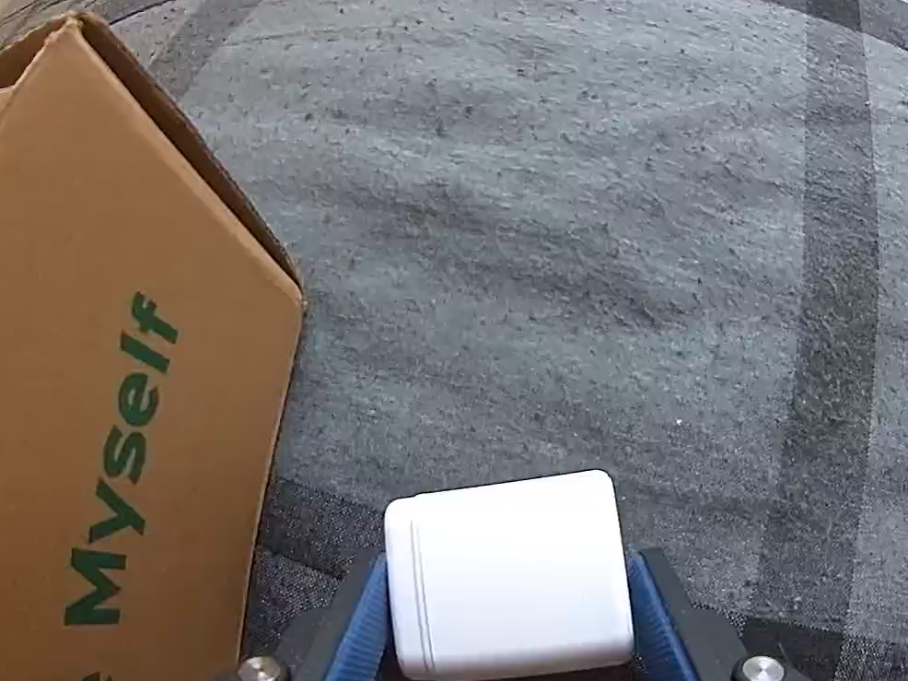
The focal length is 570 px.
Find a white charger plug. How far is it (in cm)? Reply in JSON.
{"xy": [505, 576], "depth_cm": 10.9}
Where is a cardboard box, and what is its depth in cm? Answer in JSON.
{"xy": [70, 352], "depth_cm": 7.5}
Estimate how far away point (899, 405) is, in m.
0.135
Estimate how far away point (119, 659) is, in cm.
8.8
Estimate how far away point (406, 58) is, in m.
0.190
